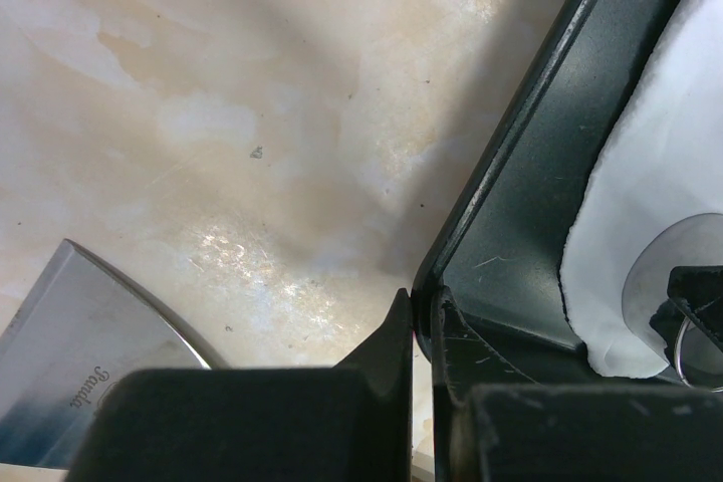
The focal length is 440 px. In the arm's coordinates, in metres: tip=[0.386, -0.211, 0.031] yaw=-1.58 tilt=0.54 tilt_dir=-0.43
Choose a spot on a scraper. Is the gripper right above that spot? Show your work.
Scraper: at (86, 333)
Where the gripper would land: (423, 291)
Error right in the image ≈ -0.110 m
Error up in the image ≈ -0.006 m
Image right, in the arm's axes = (cos(yaw), sin(yaw)) = (cos(-1.58), sin(-1.58)) = (-0.009, -1.000)
Image up, in the arm's axes = (-sin(yaw), cos(yaw)) = (1.000, -0.009)
Move = error right × image right + error up × image up = -0.110 × (-0.009, -1.000) + (-0.006) × (1.000, -0.009) = (-0.005, 0.110) m
New position = tip + move = (0.386, -0.211) + (-0.005, 0.110) = (0.381, -0.101) m
Length of the move = √((-0.005)² + 0.110²) = 0.110 m
Lined up (within 0.02 m)? 0.110 ≥ 0.02, so no
